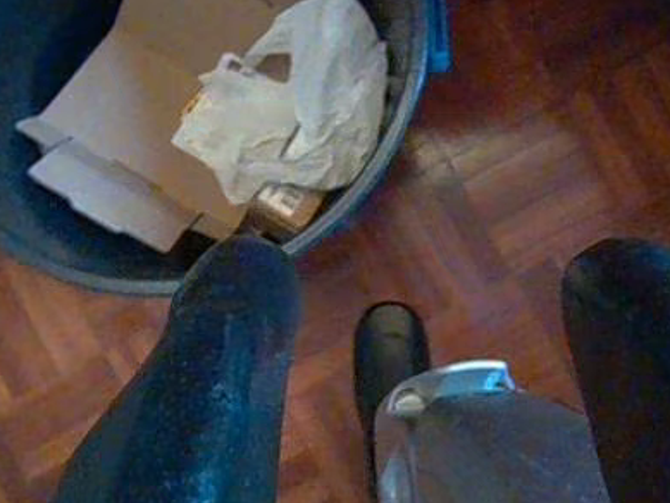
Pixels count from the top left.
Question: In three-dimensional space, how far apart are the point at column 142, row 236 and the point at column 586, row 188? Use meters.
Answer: 0.396 m

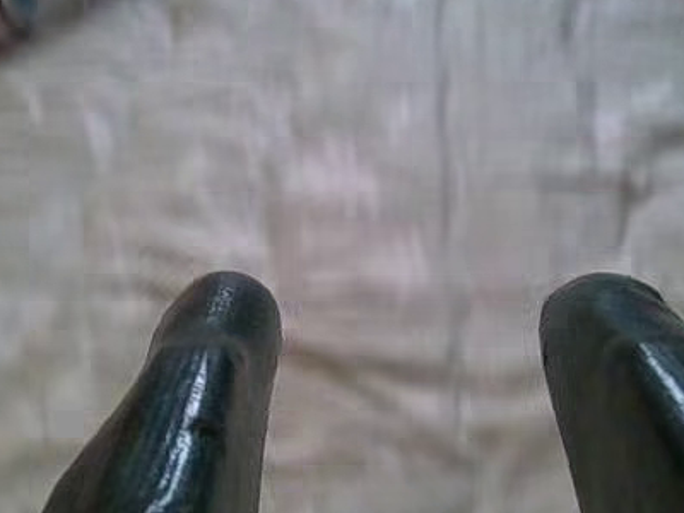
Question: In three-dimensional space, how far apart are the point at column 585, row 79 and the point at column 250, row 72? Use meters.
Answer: 0.319 m

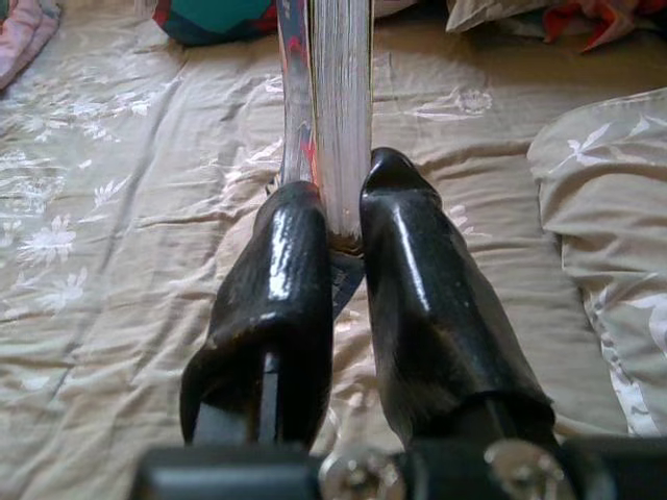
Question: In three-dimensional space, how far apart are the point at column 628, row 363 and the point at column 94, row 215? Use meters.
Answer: 0.654 m

